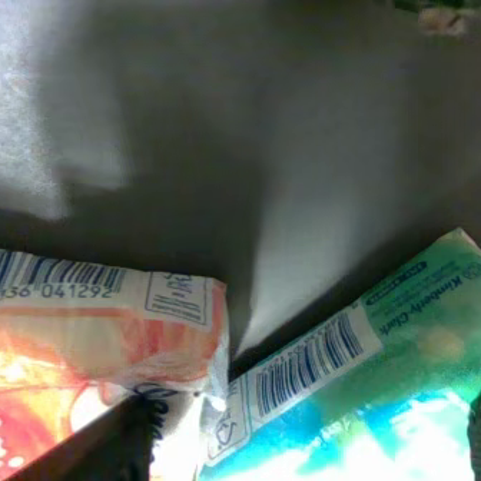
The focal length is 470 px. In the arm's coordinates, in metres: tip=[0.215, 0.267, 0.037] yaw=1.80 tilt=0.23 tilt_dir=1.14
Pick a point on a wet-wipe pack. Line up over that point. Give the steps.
Wet-wipe pack: at (339, 443)
Spot straight below the gripper: (302, 422)
Gap right in the image: about 0.007 m
Gap up in the image: about -0.002 m
Image right, in the arm's axes = (cos(yaw), sin(yaw)) = (cos(1.80), sin(1.80)) = (-0.227, 0.974)
Image up, in the arm's axes = (-sin(yaw), cos(yaw)) = (-0.974, -0.227)
Move = gap right * image right + gap up * image up = 0.007 * (-0.227, 0.974) + (-0.002) * (-0.974, -0.227) = (0.000, 0.007) m
Goal = tip + move = (0.215, 0.267) + (0.000, 0.007) = (0.215, 0.274) m
Distance to move = sqrt(0.000^2 + 0.007^2) = 0.007 m
Lined up already (within 0.02 m)? 0.007 < 0.02, so yes
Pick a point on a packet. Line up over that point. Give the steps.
Packet: at (6, 341)
Spot straight below the gripper: (302, 422)
Gap right in the image: about -0.045 m
Gap up in the image: about 0.031 m
Image right, in the arm's axes = (cos(yaw), sin(yaw)) = (cos(1.80), sin(1.80)) = (-0.227, 0.974)
Image up, in the arm's axes = (-sin(yaw), cos(yaw)) = (-0.974, -0.227)
Move = gap right * image right + gap up * image up = -0.045 * (-0.227, 0.974) + 0.031 * (-0.974, -0.227) = (-0.020, -0.051) m
Goal = tip + move = (0.215, 0.267) + (-0.020, -0.051) = (0.195, 0.216) m
Distance to move = sqrt((-0.020)^2 + (-0.051)^2) = 0.055 m
Lined up already (within 0.02 m)? 0.055 >= 0.02, so no
